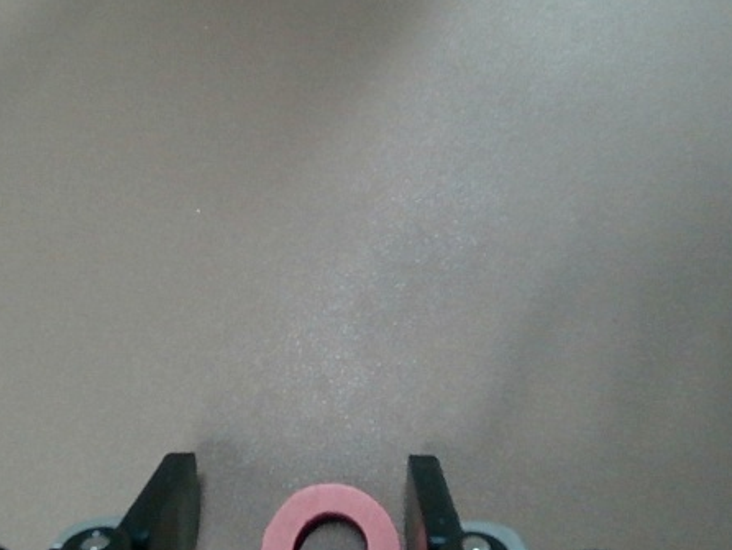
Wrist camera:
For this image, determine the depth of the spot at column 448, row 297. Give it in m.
I'd estimate 0.179 m.
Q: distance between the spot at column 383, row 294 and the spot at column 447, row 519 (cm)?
My estimate is 6.8 cm.
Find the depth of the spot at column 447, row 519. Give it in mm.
About 128 mm.
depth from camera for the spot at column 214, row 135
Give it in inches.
Depth: 8.0 in.
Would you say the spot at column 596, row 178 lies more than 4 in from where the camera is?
yes
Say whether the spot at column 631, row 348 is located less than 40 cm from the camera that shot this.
yes
